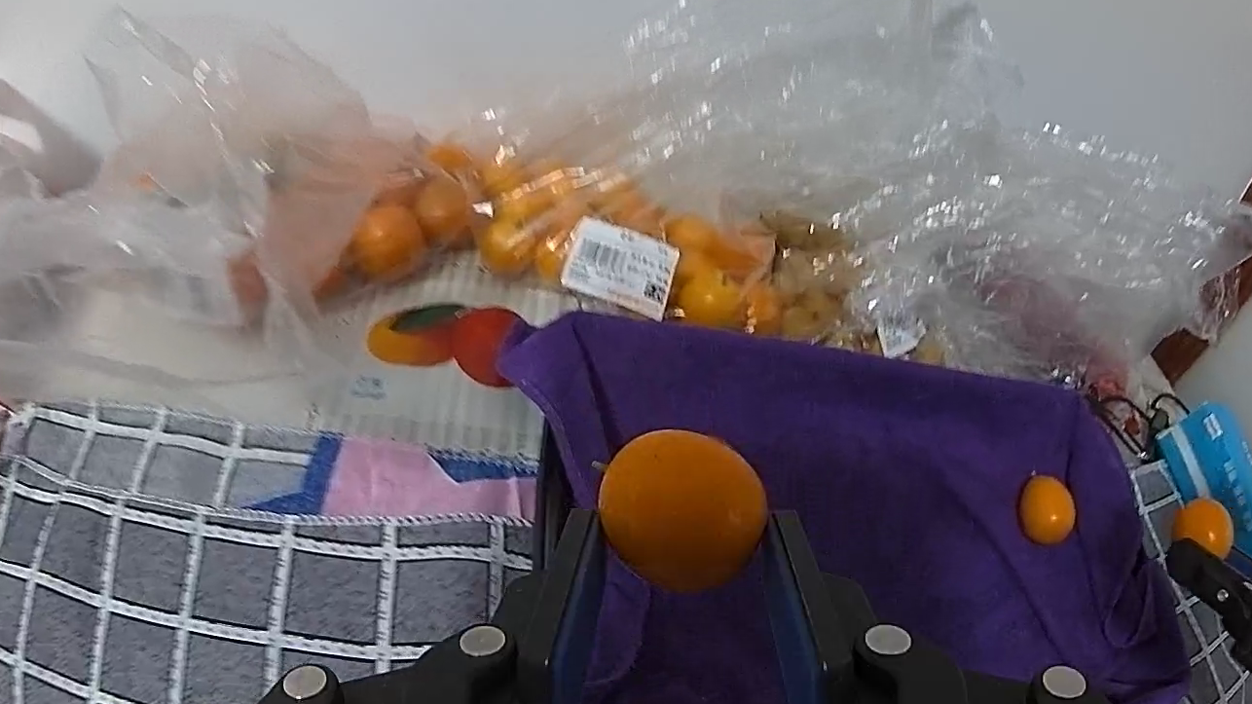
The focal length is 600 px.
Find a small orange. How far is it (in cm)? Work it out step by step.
Pixel: (683, 509)
Edge pixels: (626, 563), (736, 453)
Apparent span = √((736 − 626)² + (563 − 453)²) = 156 px
Physical span ≈ 2.9 cm
Distance = focal length × physical span / apparent span = 600 × 2.9 / 156 = 11.2 cm
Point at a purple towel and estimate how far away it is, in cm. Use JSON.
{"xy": [900, 465], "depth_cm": 28.8}
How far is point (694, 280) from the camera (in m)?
0.30
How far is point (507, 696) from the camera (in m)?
0.07
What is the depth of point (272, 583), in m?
0.17
